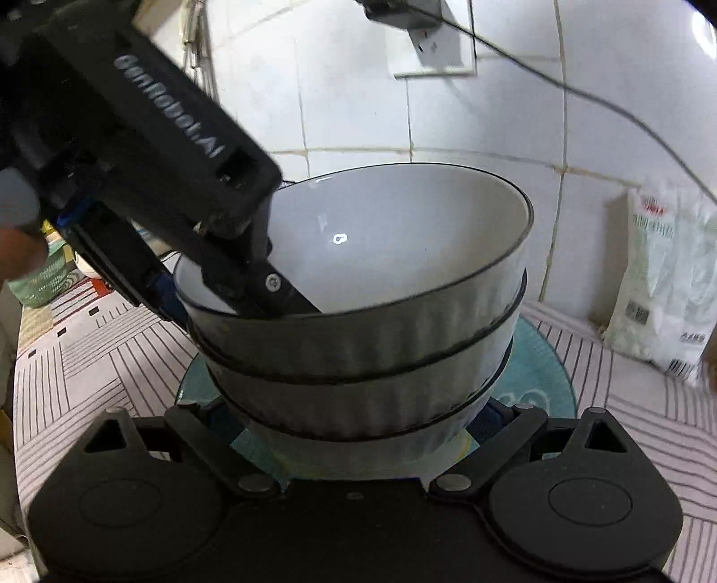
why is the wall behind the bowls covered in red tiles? the wall tiles are actually white, not red.
Tell me how far it is between the teal plate located at (538,390) and pixel (446,33). Report lengths in inches. A rough figure will do. Just the number. 11
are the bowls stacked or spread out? stacked together
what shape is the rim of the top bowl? the rim of the top bowl is round.
Report the depth value at the teal plate located at (538,390). Report lengths in inches. A rough figure will do. Just the number. 5
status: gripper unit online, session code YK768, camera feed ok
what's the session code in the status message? YK768
